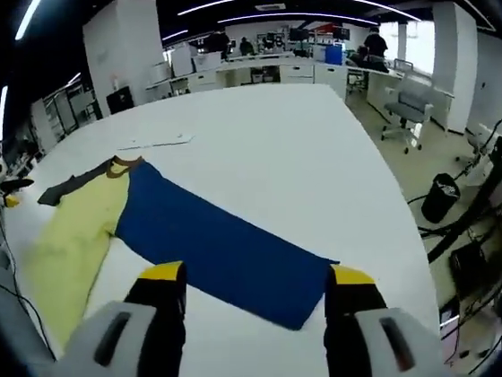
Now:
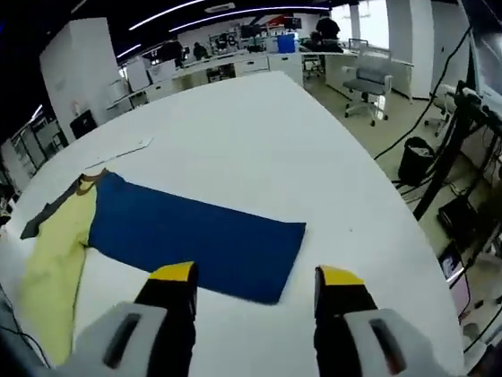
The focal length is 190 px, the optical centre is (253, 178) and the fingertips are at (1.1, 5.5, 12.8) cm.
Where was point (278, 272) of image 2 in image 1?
[301, 301]
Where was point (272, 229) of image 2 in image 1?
[299, 258]
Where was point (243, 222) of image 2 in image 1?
[270, 244]
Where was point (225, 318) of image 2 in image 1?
[238, 332]
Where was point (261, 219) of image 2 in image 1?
[288, 245]
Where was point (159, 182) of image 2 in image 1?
[194, 185]
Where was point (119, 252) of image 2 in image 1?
[145, 249]
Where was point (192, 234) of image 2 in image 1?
[218, 247]
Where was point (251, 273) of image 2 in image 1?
[271, 296]
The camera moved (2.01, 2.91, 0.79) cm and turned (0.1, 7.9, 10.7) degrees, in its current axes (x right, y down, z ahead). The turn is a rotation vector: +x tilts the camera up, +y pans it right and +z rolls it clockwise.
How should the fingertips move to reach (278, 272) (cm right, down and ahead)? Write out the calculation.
Same point in image 1: (301, 301)
Lens distortion: too large to triangulate
Estimated depth ≈ 16.0 cm
Right of the camera ≈ 2.4 cm
Down from the camera ≈ 8.8 cm
Offset = (right, down, depth) − fingertips = (2.4, 8.8, 16.0) − (1.1, 5.5, 12.8) = (1.3, 3.3, 3.2) cm
If I closed now, would that point be between the fingertips? no
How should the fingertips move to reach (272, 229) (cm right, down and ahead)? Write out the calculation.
Same point in image 1: (299, 258)
Lens distortion: too large to triangulate
Estimated depth ≈ 19.8 cm
Right of the camera ≈ 2.1 cm
Down from the camera ≈ 5.5 cm
Offset = (right, down, depth) − fingertips = (2.1, 5.5, 19.8) − (1.1, 5.5, 12.8) = (1.0, 0.0, 7.0) cm
If I closed now, would that point be between the fingertips? no
